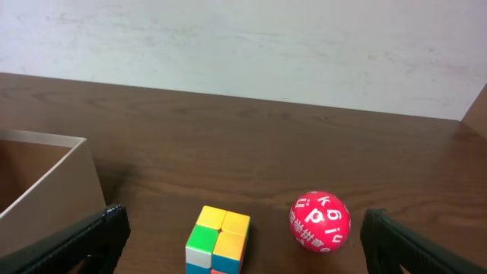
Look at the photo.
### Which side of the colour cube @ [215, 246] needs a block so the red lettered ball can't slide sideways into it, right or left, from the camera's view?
right

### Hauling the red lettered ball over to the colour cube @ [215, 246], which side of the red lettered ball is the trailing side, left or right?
right

